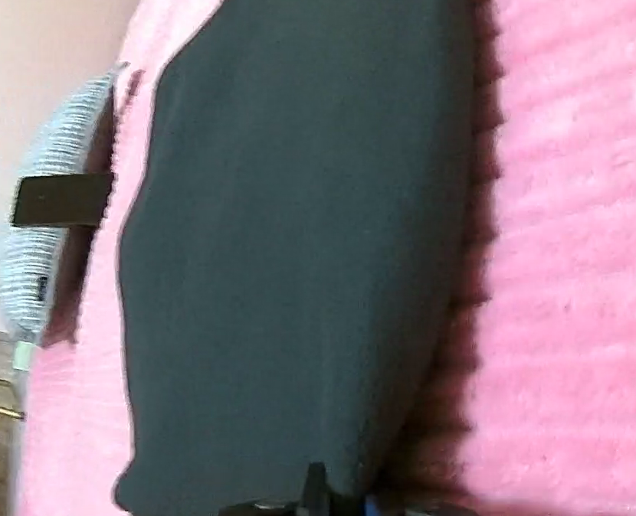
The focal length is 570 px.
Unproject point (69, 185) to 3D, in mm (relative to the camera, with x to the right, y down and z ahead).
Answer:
(-324, -104, 700)

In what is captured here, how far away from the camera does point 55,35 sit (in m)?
1.344

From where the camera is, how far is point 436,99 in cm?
14.8

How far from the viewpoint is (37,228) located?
0.718m

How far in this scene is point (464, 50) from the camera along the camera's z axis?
0.502 feet

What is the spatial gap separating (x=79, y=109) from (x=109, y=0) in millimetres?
909

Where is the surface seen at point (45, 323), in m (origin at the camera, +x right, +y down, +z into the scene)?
(-0.366, 0.075, 0.707)

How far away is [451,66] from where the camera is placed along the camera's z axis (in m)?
0.150

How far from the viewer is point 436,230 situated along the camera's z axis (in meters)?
0.140

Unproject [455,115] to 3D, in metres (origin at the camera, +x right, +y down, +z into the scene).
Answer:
(0.035, -0.038, 0.146)

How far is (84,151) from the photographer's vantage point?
0.734 meters

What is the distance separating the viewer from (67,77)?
4.416 feet

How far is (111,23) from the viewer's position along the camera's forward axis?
4.701ft
